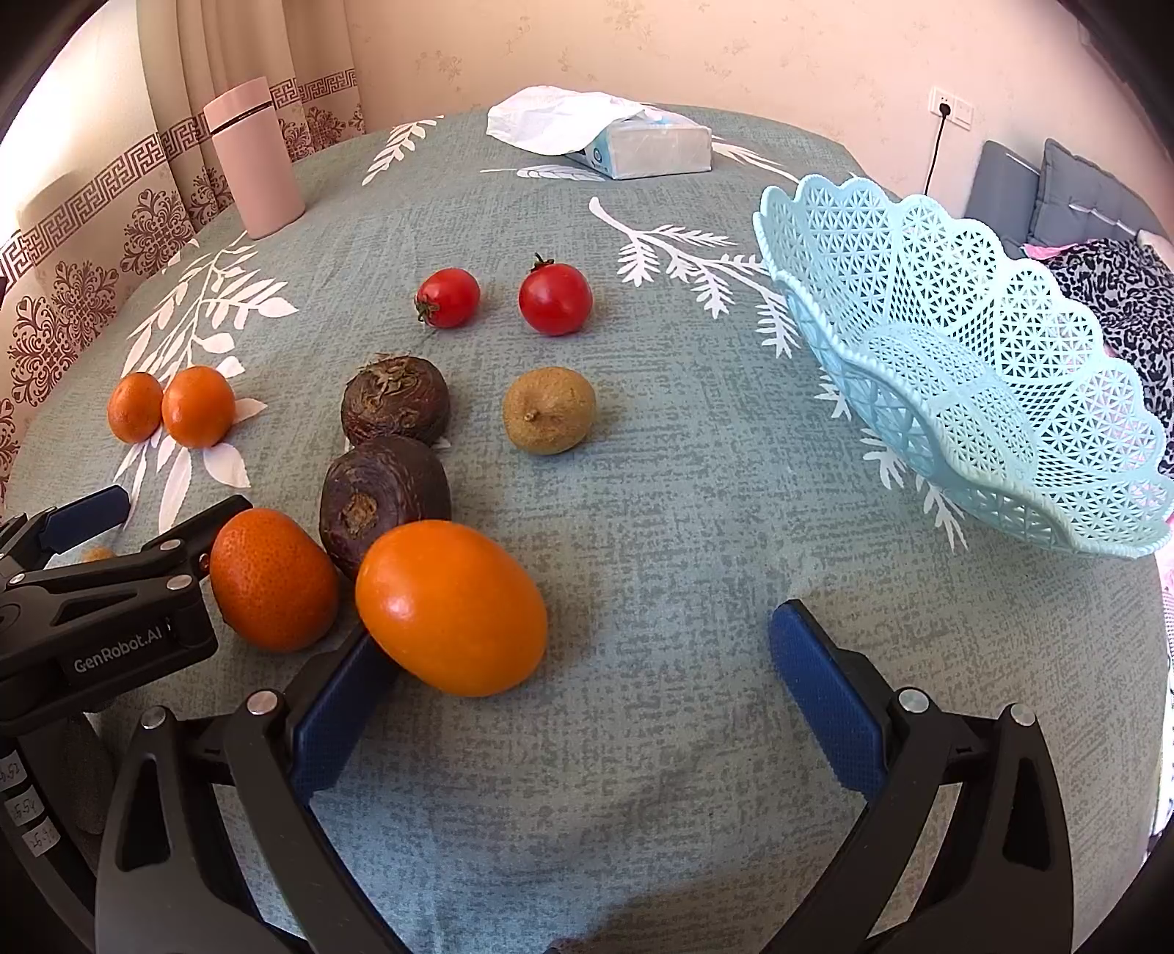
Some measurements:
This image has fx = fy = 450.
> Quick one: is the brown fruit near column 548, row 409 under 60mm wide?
yep
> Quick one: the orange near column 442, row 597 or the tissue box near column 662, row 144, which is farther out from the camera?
the tissue box
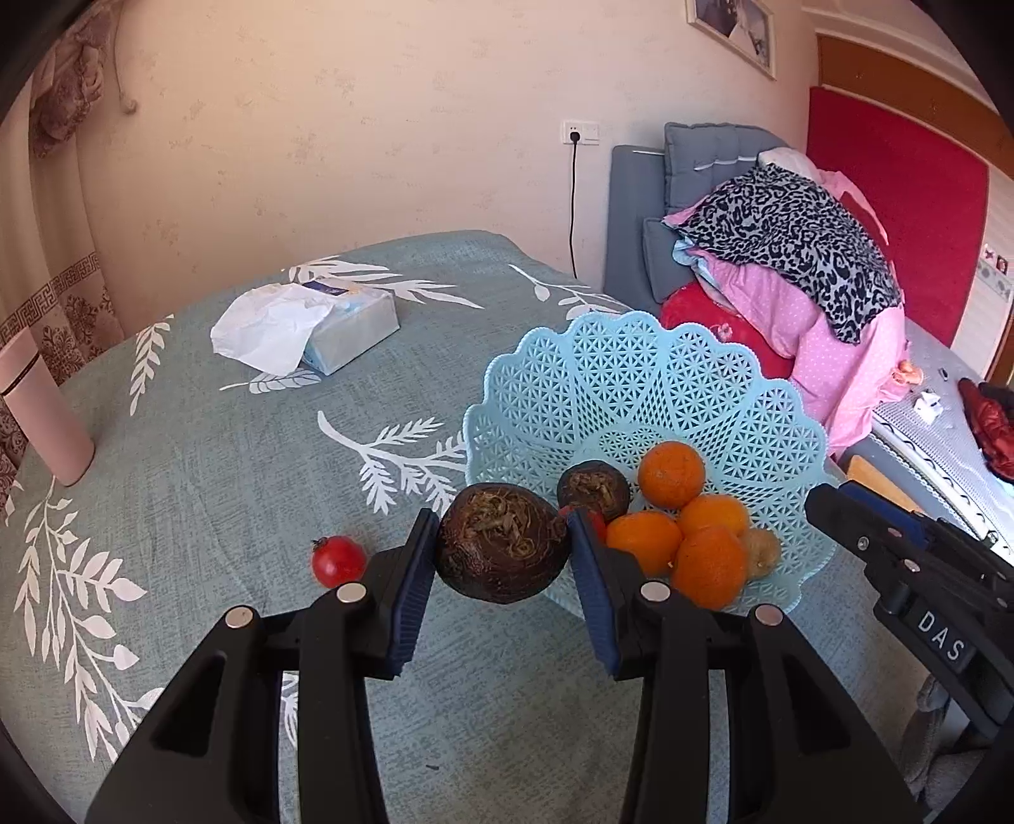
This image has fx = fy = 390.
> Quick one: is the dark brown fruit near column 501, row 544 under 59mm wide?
yep
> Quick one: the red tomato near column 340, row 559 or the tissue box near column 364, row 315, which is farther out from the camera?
the tissue box
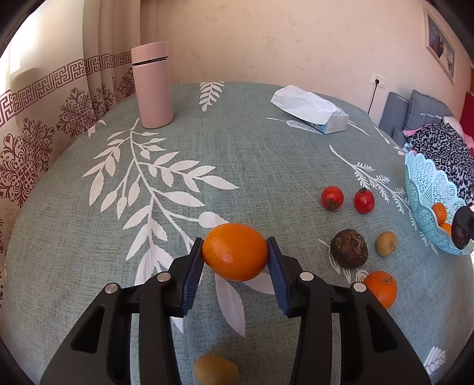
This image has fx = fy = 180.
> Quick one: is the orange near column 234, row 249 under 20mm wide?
nope
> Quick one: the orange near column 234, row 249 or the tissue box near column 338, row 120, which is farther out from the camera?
the tissue box
